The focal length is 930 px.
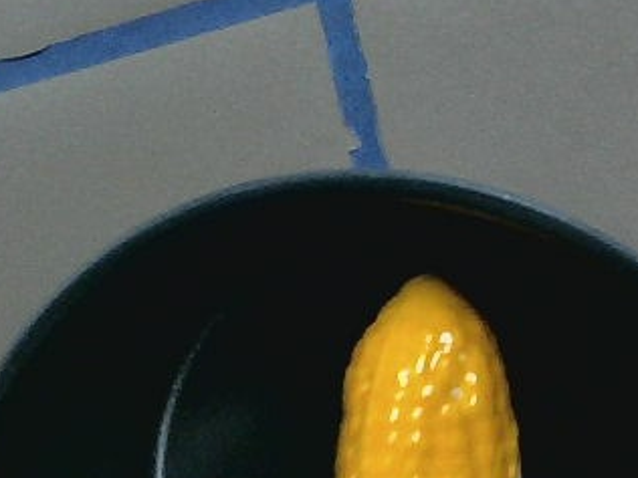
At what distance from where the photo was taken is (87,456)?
248 millimetres

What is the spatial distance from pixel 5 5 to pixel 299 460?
0.164 meters

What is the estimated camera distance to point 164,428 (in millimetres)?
269

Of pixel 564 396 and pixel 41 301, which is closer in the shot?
pixel 564 396

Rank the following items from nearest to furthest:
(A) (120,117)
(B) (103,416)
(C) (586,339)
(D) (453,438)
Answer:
(D) (453,438) → (C) (586,339) → (B) (103,416) → (A) (120,117)

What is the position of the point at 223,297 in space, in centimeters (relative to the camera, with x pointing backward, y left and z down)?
(-26.1, 2.7, 1.6)

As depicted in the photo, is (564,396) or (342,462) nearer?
(342,462)

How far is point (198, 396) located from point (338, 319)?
47 mm

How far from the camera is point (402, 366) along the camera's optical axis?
20.0 centimetres

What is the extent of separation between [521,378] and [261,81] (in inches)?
4.27

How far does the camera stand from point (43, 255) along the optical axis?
11.23 inches

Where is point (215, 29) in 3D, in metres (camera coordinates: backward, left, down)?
(-0.268, 0.030, -0.061)

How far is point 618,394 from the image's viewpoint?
23.2cm

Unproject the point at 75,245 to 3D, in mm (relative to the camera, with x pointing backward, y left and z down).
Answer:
(-282, 74, 2)

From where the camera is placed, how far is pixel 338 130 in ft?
0.856

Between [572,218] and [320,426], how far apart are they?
0.089 meters

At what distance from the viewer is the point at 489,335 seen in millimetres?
212

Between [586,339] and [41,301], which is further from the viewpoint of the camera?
[41,301]

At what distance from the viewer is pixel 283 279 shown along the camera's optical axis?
0.259 m

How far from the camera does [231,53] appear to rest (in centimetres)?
26.7

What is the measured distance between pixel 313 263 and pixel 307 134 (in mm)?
38

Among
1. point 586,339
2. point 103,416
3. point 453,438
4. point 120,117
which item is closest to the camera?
point 453,438

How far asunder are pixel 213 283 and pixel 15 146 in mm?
83
